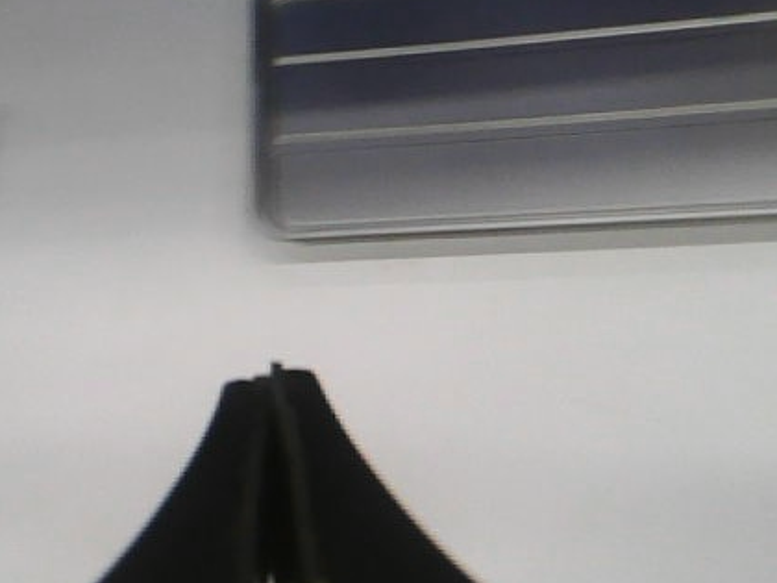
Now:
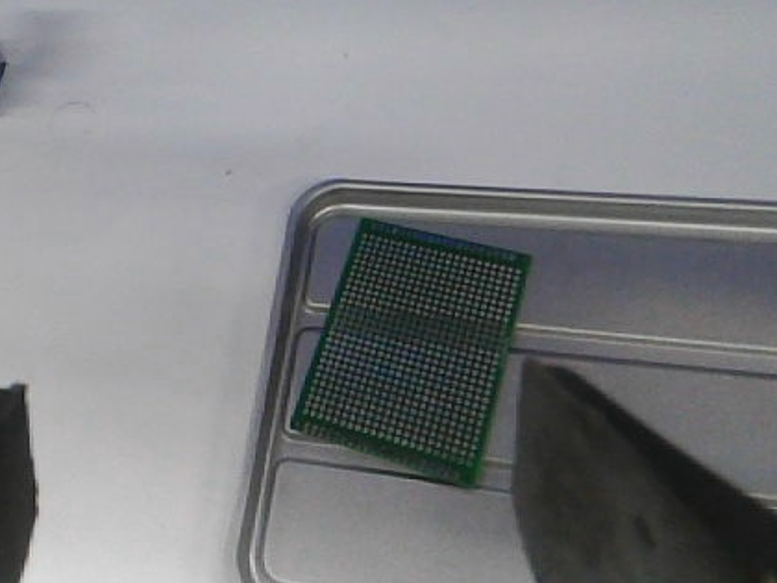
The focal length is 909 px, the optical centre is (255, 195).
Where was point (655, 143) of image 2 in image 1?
out of view
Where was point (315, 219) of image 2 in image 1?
[272, 5]
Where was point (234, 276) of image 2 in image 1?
[216, 53]
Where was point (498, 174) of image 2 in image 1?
out of view
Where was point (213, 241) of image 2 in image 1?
[195, 34]
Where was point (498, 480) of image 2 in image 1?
[435, 134]
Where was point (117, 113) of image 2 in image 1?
out of view
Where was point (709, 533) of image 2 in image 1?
on the gripper
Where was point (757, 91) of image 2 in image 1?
out of view
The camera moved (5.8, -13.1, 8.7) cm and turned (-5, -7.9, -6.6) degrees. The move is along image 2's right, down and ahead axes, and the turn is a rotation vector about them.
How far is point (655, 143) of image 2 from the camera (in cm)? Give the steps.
Same point in image 1: out of view, so can't triangulate
Depth by eye: about 32.1 cm
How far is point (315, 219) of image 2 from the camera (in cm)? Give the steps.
Same point in image 1: (272, 5)
Lens distortion: small
With the camera's turn undone = (272, 5) rotated by (5, 7.9, 6.6) degrees = (428, -72)
Parallax in y = -72 - 219 = -291 px
Pixels from centre = -72 - 195 = -267 px
Depth = (focal length * move down - pixels from centre * move ahead) / parallax = (909 * (-13.1) - (-267) * 8.7) / (-291) = (-11907.9 - (-2322.9)) / (-291) = -9585 / (-291) = 32.9 cm
